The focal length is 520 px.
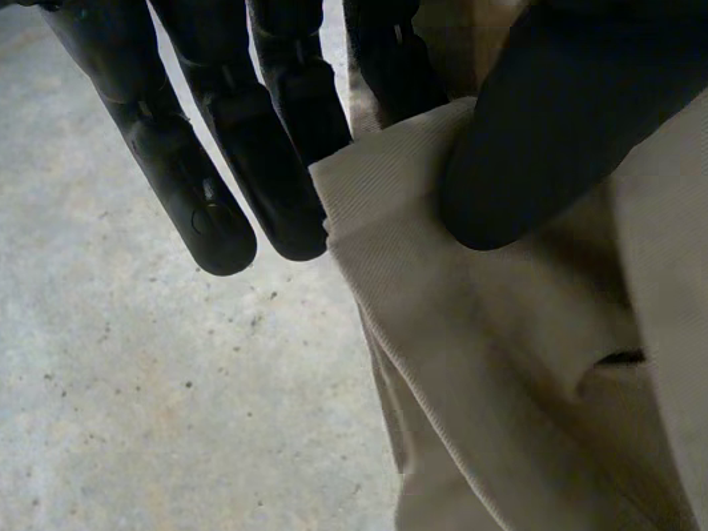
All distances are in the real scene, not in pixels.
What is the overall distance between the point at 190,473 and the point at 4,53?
934 millimetres

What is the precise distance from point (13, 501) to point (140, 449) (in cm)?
14.4

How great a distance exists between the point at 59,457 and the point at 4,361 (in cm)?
16.2

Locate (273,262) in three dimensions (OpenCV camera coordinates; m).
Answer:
(-0.103, -0.003, 0.675)

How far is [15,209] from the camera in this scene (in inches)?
31.24

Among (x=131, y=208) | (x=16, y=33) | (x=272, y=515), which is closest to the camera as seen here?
(x=272, y=515)

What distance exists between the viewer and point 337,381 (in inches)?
22.82

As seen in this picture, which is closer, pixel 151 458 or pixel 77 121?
pixel 151 458

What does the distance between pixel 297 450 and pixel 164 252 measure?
33.2 cm

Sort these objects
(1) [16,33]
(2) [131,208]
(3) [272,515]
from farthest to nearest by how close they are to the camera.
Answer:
(1) [16,33]
(2) [131,208]
(3) [272,515]

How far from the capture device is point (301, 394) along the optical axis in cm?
57.8

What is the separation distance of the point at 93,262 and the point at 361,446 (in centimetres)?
44.9

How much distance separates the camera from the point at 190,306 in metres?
0.660

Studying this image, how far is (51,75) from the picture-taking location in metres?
0.959

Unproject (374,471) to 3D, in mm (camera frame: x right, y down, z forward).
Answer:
(21, 208, 525)

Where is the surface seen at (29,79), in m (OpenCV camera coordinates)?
(-0.596, -0.343, 0.961)

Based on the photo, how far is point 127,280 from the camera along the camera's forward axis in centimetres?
69.5

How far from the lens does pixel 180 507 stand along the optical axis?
1.756ft

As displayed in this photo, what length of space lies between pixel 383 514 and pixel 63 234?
0.586m

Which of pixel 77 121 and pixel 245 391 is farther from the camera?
pixel 77 121

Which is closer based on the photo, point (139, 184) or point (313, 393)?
point (313, 393)

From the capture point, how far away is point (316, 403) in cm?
57.0

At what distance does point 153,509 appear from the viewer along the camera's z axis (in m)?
0.539
